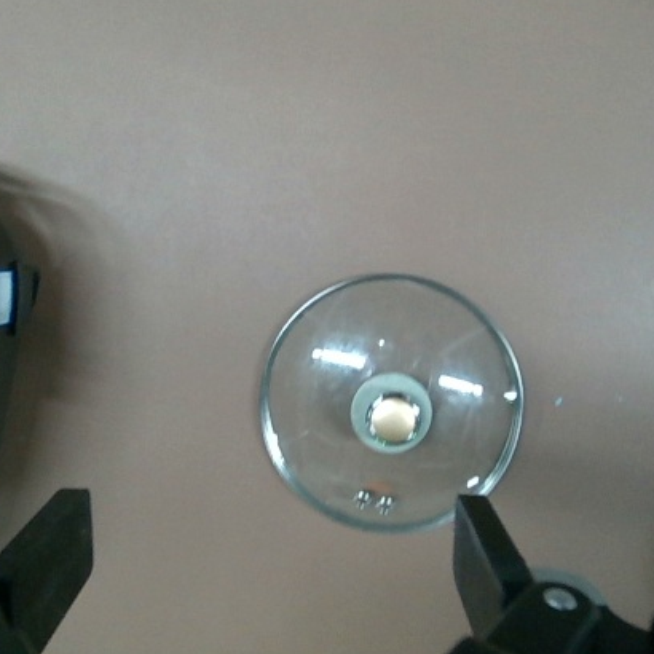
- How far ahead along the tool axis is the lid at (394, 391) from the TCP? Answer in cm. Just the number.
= 36
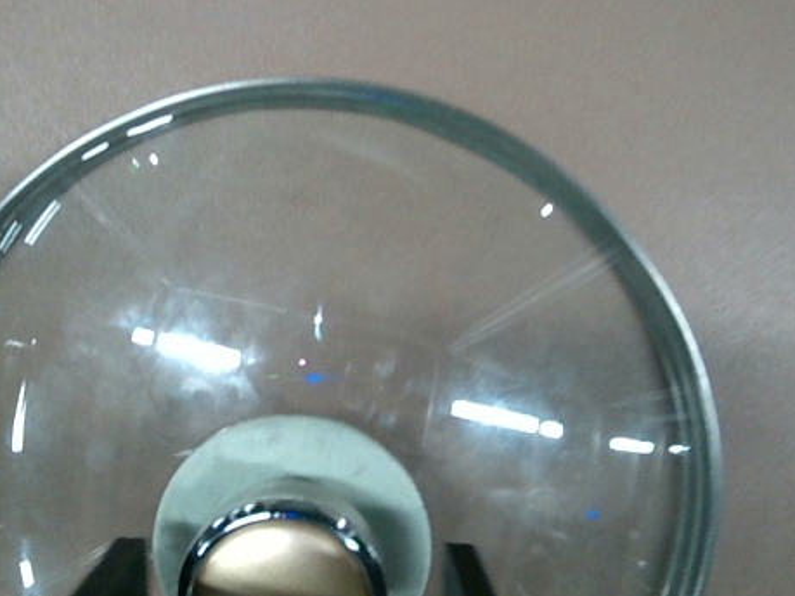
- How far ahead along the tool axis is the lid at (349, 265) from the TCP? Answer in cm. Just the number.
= 4
